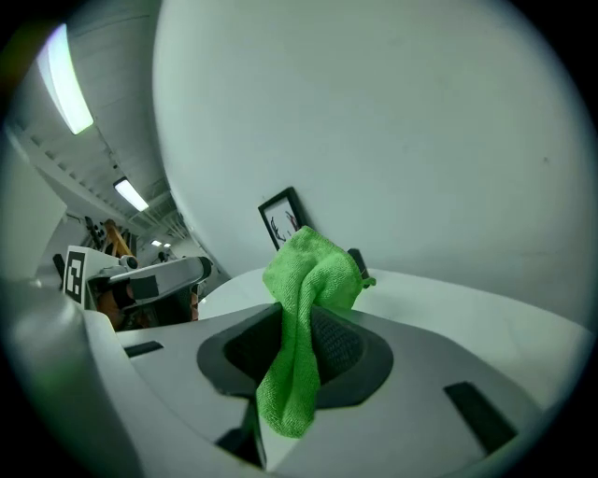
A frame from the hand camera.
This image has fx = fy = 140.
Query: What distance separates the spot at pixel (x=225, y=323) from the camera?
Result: Measured from the camera, the spot at pixel (x=225, y=323) is 0.065 m away.
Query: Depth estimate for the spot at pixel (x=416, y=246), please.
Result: The z-distance from the camera to the spot at pixel (x=416, y=246) is 0.181 m.
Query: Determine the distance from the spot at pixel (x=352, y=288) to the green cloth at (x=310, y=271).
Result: distance from the spot at pixel (x=352, y=288) to the green cloth at (x=310, y=271) is roughly 0.040 m
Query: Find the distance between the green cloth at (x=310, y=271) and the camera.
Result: The camera sees the green cloth at (x=310, y=271) at a depth of 0.116 m.
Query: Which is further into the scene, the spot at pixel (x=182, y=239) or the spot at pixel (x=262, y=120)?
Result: In terms of distance to the camera, between the spot at pixel (x=182, y=239) and the spot at pixel (x=262, y=120) the larger belongs to the spot at pixel (x=182, y=239).
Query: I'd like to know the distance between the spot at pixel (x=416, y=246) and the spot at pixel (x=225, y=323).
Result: Straight-line distance, the spot at pixel (x=416, y=246) to the spot at pixel (x=225, y=323): 0.253 m.
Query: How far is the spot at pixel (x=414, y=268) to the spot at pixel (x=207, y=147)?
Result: The actual distance between the spot at pixel (x=414, y=268) and the spot at pixel (x=207, y=147) is close to 0.654 m.
